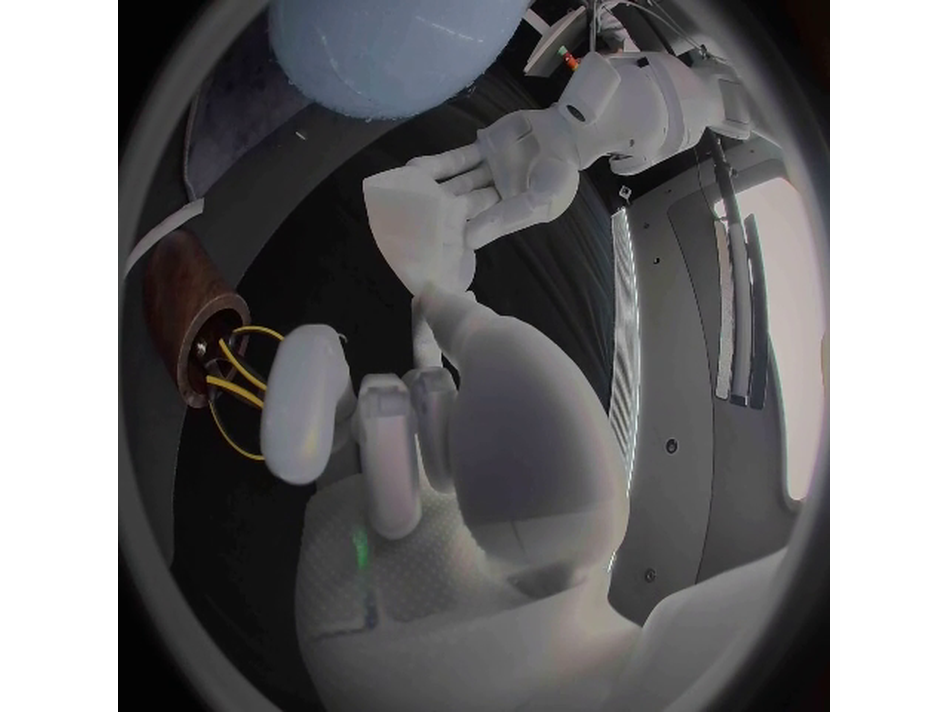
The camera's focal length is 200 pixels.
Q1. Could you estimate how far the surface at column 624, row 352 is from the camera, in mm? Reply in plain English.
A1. 1352 mm or so.

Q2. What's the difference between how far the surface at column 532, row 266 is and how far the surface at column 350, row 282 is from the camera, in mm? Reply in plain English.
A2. The gap is 458 mm.

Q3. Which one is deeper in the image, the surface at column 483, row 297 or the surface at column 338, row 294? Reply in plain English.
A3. The surface at column 483, row 297 is the more distant one.

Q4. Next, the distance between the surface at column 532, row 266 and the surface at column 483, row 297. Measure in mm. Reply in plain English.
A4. Approximately 386 mm.

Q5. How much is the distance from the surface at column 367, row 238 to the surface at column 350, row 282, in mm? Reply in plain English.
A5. It comes to 138 mm.

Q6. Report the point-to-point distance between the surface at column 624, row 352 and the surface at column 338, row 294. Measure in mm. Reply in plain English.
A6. About 1873 mm, straight-line.

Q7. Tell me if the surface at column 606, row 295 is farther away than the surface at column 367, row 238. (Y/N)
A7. Y

